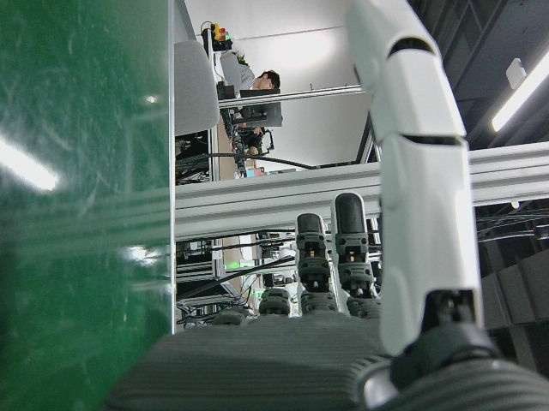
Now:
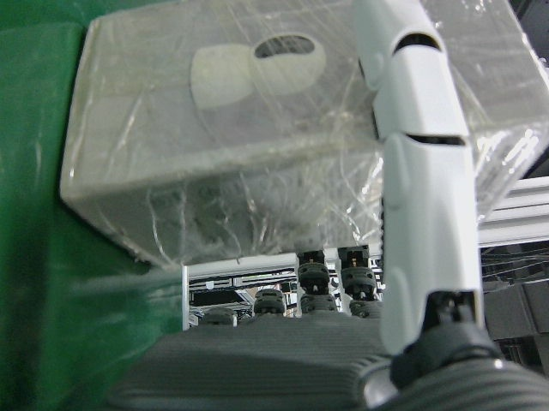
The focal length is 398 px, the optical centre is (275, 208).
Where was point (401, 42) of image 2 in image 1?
moved
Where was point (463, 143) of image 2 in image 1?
on the gripper
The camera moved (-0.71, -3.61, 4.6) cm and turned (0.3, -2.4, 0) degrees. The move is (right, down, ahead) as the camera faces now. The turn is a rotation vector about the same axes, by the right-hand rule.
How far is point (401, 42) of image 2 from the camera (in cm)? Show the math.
In image 1: it moved, so can't triangulate
Depth by eye ≈ 9.1 cm
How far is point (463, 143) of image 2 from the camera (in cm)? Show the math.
In image 1: it moves with the camera, so can't triangulate
Depth by eye ≈ 8.2 cm
